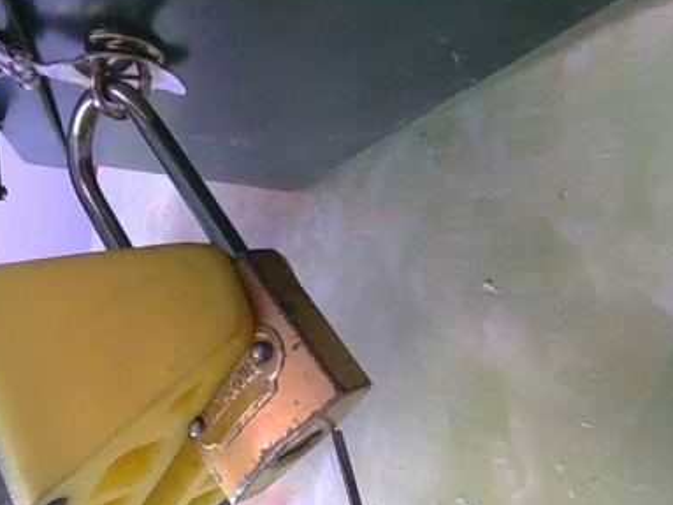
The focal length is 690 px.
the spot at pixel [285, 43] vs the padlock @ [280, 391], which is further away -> The spot at pixel [285, 43].
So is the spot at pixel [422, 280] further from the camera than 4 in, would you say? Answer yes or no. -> Yes.
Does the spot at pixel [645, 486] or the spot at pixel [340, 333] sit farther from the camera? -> The spot at pixel [340, 333].
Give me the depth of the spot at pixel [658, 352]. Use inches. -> Approx. 4.2 in.
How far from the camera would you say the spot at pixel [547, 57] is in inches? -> Approx. 5.4 in.
